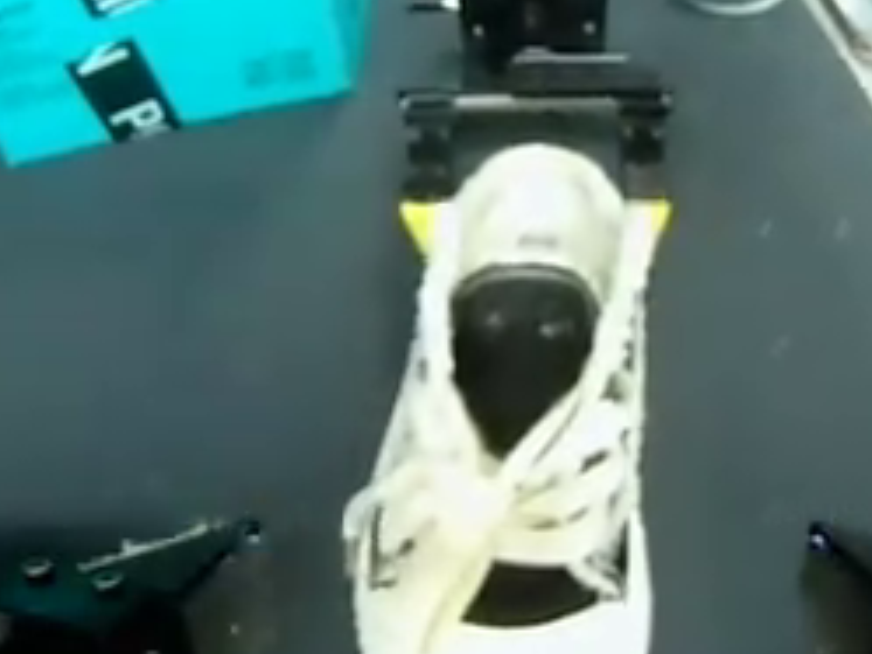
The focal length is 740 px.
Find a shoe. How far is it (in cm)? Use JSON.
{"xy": [499, 571], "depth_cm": 19.5}
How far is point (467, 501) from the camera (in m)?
0.192
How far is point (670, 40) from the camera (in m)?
0.493
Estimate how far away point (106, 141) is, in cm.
45.7
